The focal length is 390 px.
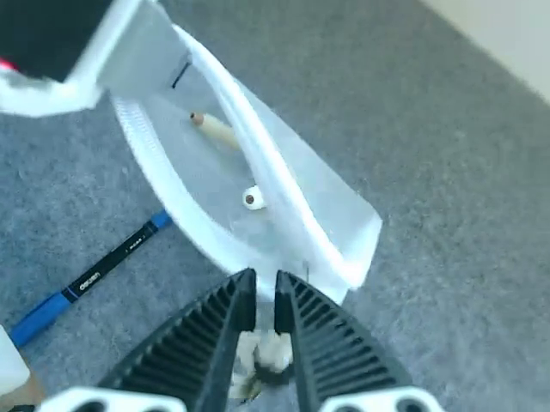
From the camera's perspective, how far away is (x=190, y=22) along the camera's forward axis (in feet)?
1.27

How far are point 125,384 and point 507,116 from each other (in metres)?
0.42

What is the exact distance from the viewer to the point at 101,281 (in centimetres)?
27.2

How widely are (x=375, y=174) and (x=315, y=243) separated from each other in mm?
204

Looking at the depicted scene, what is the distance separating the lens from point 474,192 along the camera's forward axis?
34.3 centimetres

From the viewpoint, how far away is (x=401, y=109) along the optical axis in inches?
14.75

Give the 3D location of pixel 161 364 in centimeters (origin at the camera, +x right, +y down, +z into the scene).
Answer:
(-2.7, 3.4, 8.4)

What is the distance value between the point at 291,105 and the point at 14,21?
0.29 meters

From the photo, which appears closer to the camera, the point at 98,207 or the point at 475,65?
the point at 98,207

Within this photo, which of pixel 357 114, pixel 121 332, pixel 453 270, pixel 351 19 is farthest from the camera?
pixel 351 19

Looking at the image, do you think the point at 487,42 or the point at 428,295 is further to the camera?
the point at 487,42

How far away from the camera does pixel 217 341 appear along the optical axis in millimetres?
94

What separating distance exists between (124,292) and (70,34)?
8.46 inches

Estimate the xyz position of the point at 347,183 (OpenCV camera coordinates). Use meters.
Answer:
(0.053, -0.020, 0.330)

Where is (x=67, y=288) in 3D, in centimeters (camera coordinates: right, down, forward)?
(-14.7, 5.6, 26.2)

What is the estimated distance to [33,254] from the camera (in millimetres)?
273

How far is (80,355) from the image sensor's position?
0.821 feet

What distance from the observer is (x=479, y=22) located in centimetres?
42.0

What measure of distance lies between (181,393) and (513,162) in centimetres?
37.8

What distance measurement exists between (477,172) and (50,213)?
0.36 metres

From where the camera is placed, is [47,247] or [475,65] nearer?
[47,247]

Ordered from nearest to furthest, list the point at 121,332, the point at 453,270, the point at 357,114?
the point at 121,332 → the point at 453,270 → the point at 357,114

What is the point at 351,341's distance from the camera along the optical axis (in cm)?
9.3
